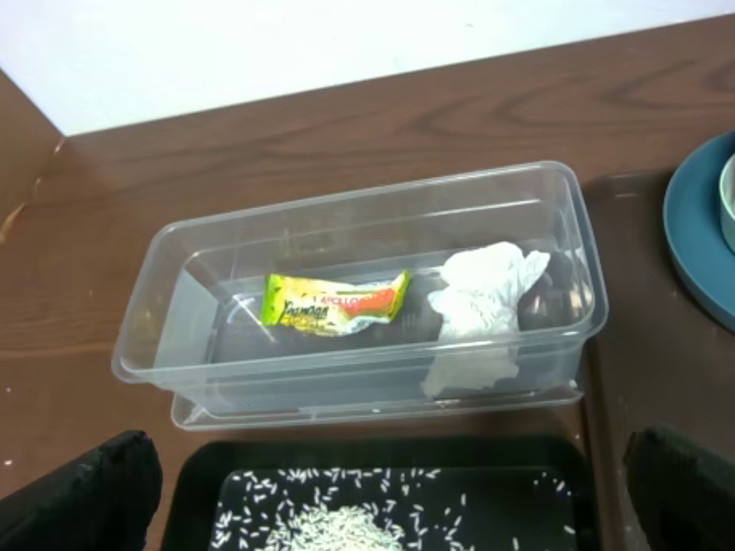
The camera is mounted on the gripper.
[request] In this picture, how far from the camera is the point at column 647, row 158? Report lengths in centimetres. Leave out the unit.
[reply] 45.3
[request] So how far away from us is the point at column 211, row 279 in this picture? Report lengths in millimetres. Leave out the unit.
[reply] 454
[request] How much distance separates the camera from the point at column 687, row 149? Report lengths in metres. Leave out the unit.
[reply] 0.446
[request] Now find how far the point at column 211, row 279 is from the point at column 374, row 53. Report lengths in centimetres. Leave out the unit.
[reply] 33.5
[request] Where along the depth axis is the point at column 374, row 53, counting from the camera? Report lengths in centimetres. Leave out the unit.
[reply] 60.7
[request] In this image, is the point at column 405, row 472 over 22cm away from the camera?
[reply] Yep
